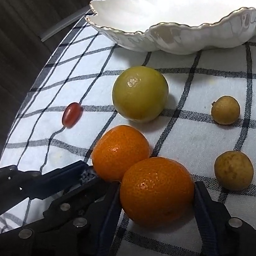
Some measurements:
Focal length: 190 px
The estimated width of the yellow-green citrus at 140,94 is 4.6 centimeters.
By my estimate, the yellow-green citrus at 140,94 is 14.3 centimeters from the camera.
